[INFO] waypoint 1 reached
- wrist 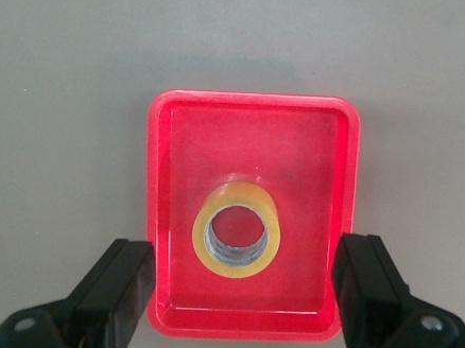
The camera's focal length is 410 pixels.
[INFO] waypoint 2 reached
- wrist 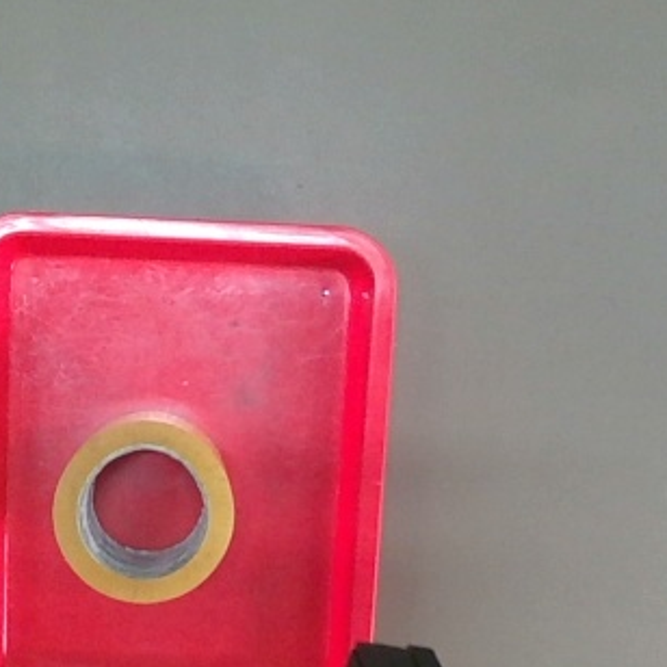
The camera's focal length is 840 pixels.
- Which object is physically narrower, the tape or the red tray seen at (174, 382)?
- the tape
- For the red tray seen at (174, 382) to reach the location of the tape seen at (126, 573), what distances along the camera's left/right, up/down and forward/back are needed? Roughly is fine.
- left: 28mm; down: 118mm; back: 31mm
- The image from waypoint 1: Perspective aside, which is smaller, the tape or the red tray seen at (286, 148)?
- the tape
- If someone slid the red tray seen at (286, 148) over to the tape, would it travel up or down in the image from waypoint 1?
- down
